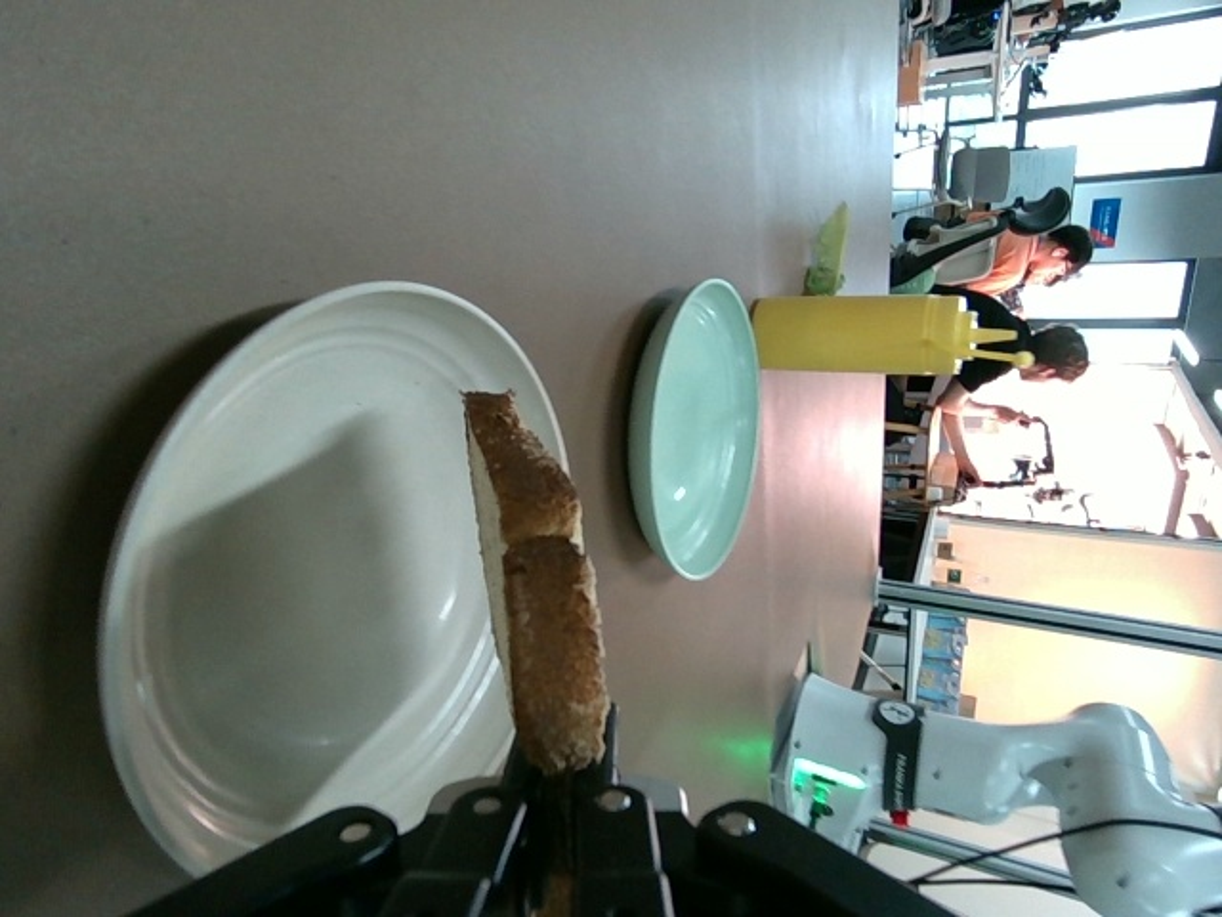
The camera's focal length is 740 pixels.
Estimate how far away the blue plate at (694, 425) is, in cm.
49.3
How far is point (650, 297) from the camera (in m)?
0.46
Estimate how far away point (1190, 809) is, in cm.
74.0
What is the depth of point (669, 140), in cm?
46.8
